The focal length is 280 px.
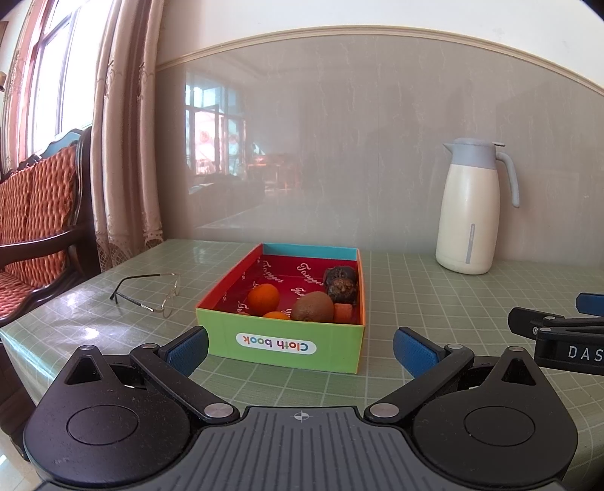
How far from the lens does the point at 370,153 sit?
0.583 m

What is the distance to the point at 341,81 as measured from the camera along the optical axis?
0.542 metres

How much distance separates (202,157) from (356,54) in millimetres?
469

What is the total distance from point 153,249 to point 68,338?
384mm

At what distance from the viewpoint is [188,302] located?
1.264ft

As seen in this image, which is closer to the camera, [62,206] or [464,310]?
[464,310]

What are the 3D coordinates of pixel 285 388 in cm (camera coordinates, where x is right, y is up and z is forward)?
(-1.5, -11.4, 23.4)

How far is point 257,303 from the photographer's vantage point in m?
0.339

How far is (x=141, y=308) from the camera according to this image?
0.359 meters

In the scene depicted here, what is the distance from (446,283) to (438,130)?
33.9cm

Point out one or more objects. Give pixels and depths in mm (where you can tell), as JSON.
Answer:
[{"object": "colourful cardboard box", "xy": [279, 346], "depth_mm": 253}, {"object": "wooden chair", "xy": [34, 212]}, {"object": "dark wrinkled fruit", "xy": [342, 285], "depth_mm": 372}, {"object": "kiwi", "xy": [312, 306], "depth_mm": 300}]

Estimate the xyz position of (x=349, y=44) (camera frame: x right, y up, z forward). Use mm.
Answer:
(110, 501, 503)

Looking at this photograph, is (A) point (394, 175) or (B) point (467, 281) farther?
(A) point (394, 175)

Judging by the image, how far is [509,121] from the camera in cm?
46.2

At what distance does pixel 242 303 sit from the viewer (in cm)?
38.6

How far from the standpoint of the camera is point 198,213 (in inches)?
29.04

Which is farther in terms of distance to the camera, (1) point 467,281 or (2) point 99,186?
(2) point 99,186

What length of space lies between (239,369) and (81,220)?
774mm
